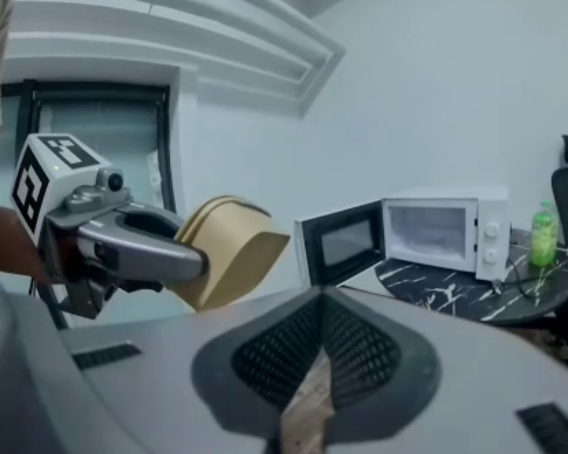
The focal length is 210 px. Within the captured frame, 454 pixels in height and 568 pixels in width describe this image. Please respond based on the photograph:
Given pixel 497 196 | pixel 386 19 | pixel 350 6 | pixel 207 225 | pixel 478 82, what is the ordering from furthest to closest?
1. pixel 350 6
2. pixel 386 19
3. pixel 478 82
4. pixel 497 196
5. pixel 207 225

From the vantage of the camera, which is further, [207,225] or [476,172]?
[476,172]

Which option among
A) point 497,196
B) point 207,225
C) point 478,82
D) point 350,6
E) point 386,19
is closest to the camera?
point 207,225

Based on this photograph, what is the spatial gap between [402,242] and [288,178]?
1.09 meters

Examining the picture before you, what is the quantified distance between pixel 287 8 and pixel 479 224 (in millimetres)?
1375

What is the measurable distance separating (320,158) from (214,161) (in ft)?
2.64

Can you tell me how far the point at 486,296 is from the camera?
0.40 meters

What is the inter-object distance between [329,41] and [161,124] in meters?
1.28

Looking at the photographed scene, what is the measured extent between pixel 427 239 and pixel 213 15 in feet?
4.95

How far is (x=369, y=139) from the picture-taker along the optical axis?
1.22m

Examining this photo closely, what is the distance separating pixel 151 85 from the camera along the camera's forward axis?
3.524 ft

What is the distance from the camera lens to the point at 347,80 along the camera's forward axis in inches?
47.02

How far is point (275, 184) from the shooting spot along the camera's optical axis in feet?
5.14

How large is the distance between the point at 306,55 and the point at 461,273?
1.67 meters

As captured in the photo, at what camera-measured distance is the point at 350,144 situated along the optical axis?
1.33m

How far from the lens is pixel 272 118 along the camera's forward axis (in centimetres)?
146.6

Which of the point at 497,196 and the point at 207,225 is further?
the point at 497,196

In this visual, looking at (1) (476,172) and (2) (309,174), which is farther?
(2) (309,174)

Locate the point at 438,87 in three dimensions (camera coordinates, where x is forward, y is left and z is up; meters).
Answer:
(0.784, -0.858, 0.768)

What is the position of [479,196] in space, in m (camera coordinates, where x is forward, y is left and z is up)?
(0.413, -0.532, 0.058)

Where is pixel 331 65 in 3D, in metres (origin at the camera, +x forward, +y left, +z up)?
(1.253, -0.325, 1.236)

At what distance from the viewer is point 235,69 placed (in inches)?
48.11

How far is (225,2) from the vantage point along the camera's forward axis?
0.95m
